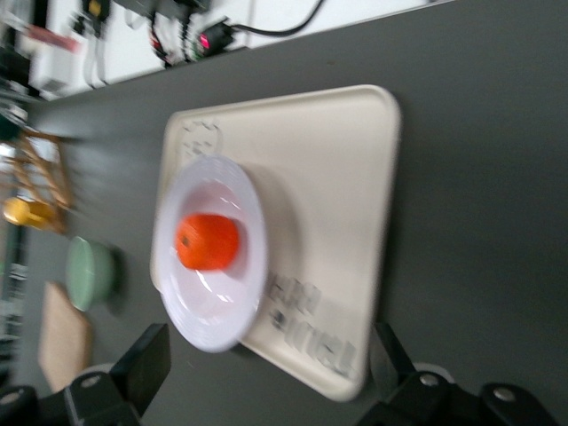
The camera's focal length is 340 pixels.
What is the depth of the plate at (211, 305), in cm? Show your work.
True span ≈ 22.1 cm
Opposite edges: (206, 156), (217, 351)
Span in pixels = √((217 - 206)² + (351 - 156)²) = 195 px
Depth = focal length × true span / span in pixels = 340 × 22.1 / 195 = 38.5 cm
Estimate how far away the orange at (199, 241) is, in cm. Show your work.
True span ≈ 7.0 cm
Opposite edges: (175, 241), (239, 241)
Span in pixels = 239 - 175 = 64 px
Depth = focal length × true span / span in pixels = 340 × 7.0 / 64 = 37.2 cm
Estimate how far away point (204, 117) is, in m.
0.471
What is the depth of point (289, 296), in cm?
34.0
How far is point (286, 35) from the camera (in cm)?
37.5
